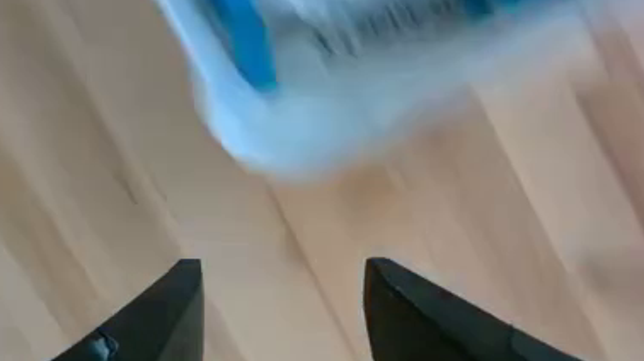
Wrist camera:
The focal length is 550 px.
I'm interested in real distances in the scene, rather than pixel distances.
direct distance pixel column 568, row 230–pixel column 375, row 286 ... 15 cm
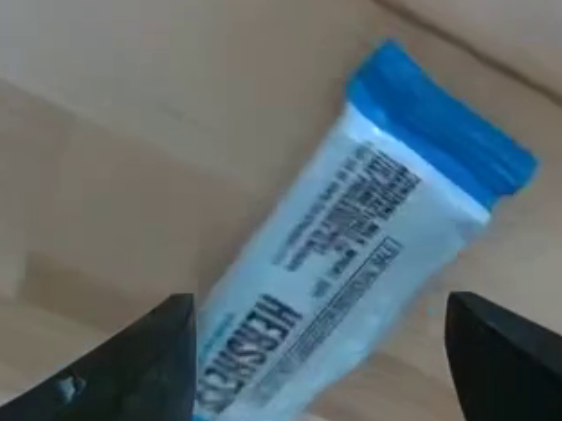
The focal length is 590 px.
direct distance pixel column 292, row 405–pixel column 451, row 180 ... 6 cm
